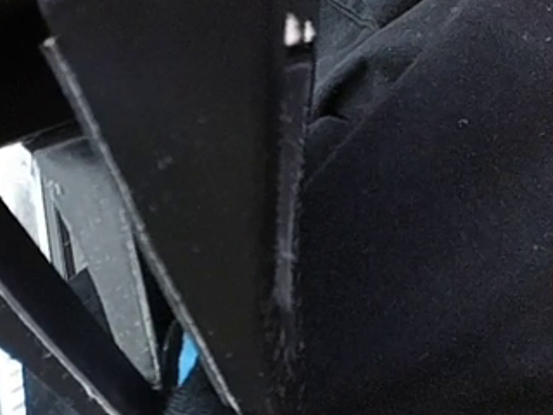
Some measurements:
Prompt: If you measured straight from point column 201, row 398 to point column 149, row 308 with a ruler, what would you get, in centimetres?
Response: Roughly 2.4cm

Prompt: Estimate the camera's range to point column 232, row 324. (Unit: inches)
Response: Roughly 2.6in

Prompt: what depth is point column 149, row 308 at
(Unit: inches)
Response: Roughly 3.9in

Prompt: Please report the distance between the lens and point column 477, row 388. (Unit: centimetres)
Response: Roughly 13.2cm

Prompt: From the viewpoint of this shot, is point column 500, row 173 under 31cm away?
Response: Yes

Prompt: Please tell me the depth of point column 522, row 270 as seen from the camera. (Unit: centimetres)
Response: Roughly 14.0cm

